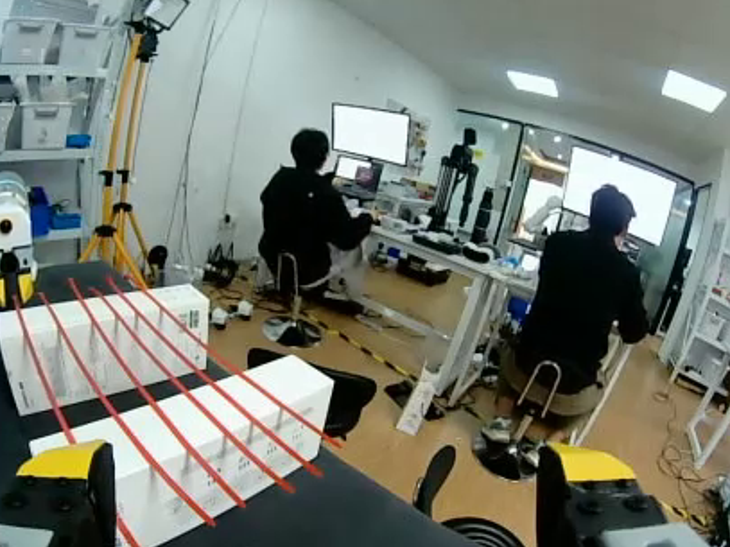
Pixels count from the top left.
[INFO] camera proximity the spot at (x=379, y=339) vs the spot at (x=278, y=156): The spot at (x=379, y=339)
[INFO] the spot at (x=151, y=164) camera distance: 2.2 meters
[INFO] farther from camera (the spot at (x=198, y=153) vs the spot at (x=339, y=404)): The spot at (x=198, y=153)
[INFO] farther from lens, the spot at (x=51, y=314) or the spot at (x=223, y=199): The spot at (x=223, y=199)
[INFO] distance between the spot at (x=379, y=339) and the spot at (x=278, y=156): 1.8 meters
